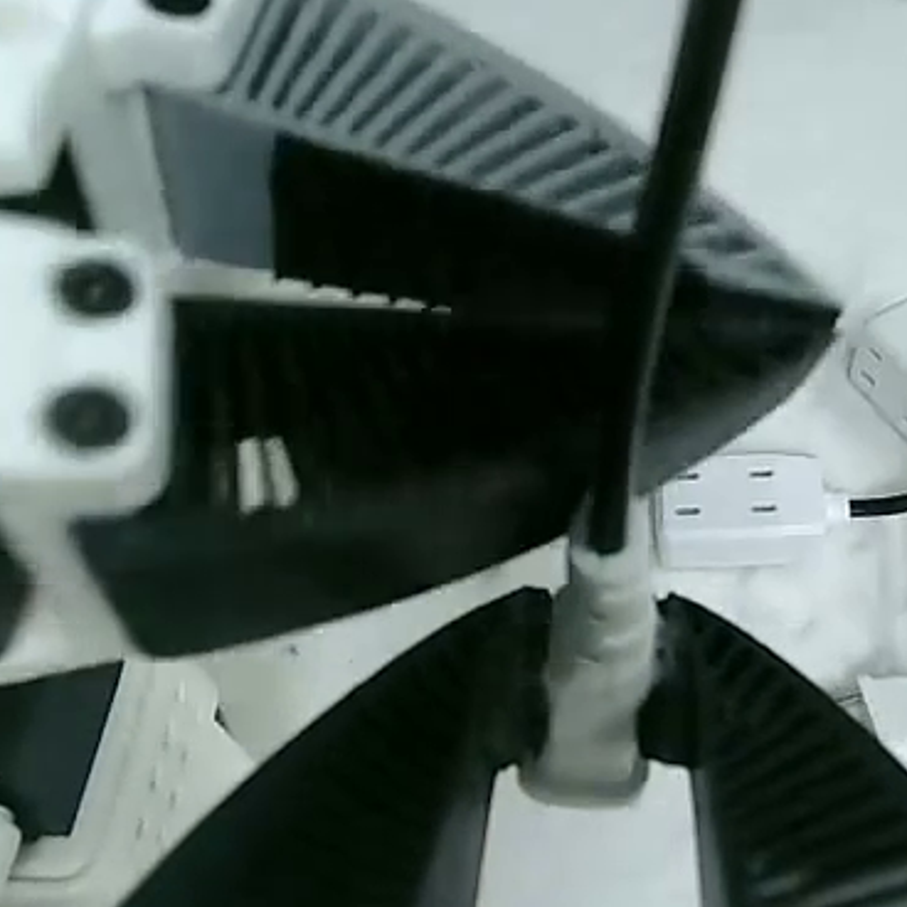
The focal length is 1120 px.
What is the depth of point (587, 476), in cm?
10.3
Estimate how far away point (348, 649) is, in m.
0.319
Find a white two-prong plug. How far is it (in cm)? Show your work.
Position in the image: (592, 691)
Edges: (551, 639), (658, 659)
Apparent span = sqrt((658 - 551)^2 + (659 - 639)^2) = 109 px
Physical span: about 1.2 cm
Distance from the camera = focal length * physical span / apparent span = 1120 * 1.2 / 109 = 12.3 cm
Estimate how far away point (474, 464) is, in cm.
9.2
